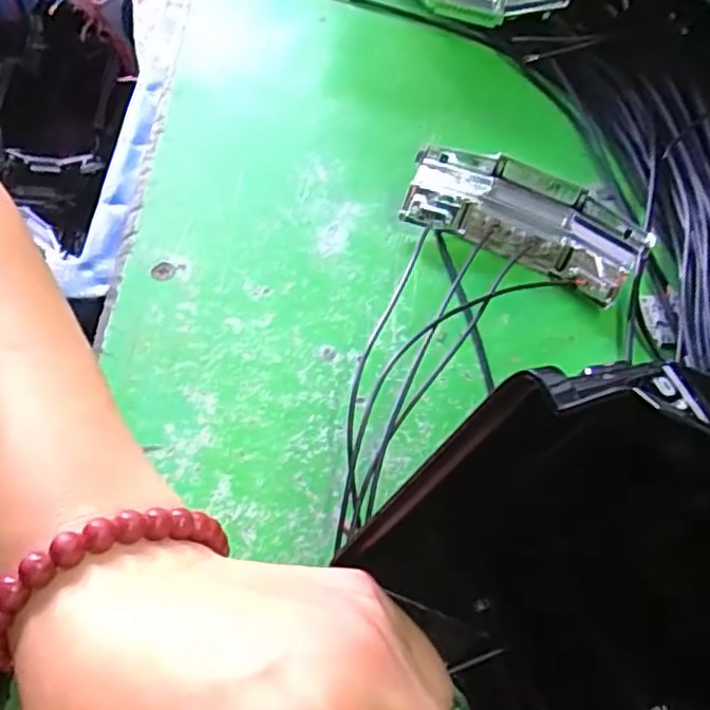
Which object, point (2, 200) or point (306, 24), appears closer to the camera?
point (2, 200)

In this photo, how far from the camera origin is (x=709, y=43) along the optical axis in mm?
357

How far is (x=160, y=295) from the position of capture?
0.919 feet

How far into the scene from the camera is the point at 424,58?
1.200ft

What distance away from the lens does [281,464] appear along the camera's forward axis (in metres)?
0.245

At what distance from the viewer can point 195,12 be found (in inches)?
14.85

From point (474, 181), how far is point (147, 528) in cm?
20.0

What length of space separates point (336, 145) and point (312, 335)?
0.359 ft

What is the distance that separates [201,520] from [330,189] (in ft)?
0.580

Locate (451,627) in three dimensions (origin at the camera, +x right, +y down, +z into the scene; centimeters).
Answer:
(2.8, 7.9, 20.2)

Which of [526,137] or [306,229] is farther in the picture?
[526,137]

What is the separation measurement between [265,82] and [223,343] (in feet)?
0.517

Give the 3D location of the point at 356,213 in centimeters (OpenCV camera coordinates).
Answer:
(0.1, -6.3, 31.0)

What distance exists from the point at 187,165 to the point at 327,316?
105 millimetres

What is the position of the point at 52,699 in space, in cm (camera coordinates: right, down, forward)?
(-6.3, 7.2, 14.6)

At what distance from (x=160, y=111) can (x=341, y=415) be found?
0.180 meters

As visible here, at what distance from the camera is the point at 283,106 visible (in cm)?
34.5

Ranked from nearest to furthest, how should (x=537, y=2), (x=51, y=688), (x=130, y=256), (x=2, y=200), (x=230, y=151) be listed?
(x=51, y=688) < (x=2, y=200) < (x=130, y=256) < (x=230, y=151) < (x=537, y=2)

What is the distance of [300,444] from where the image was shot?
9.80 inches

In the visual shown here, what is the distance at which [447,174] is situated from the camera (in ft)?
0.964

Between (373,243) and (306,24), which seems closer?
(373,243)

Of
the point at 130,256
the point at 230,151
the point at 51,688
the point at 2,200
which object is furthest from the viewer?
the point at 230,151

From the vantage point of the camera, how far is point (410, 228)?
30.0 cm
